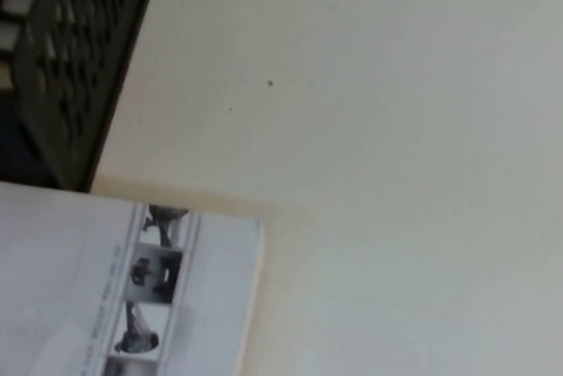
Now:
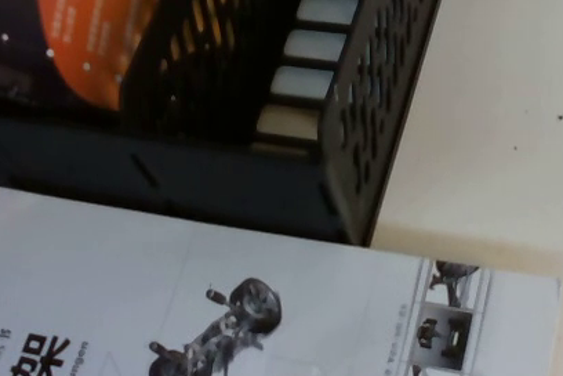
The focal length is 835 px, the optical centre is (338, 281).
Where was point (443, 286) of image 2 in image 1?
[156, 228]
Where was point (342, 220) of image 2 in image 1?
[47, 163]
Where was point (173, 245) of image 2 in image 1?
out of view
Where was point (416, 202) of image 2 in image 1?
[136, 156]
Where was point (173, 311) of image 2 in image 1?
out of view
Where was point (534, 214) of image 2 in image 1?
[245, 168]
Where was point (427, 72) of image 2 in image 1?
[147, 35]
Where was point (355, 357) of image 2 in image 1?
[69, 296]
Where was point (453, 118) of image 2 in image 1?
[171, 78]
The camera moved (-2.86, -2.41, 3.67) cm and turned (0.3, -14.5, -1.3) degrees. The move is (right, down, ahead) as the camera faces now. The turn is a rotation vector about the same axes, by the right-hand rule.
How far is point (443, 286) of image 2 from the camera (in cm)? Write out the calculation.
In image 1: (156, 228)
Lens distortion: small
Corrected for the turn = (156, 228) rotated by (-0.3, 14.5, 1.3) degrees = (371, 232)
Shift in x = 371 - 443 = -72 px
Pixels from centre = 371 - 338 = 33 px
Depth = (focal length * move right - pixels from centre * move ahead) / shift = (835 * (-2.86) - 33 * 3.67) / (-72) = (-2388.1 - 121.11) / (-72) = -2509.21 / (-72) = 34.9 cm
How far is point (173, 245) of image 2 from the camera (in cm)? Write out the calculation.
In image 1: out of view, so can't triangulate
Estimated depth ≈ 38.1 cm
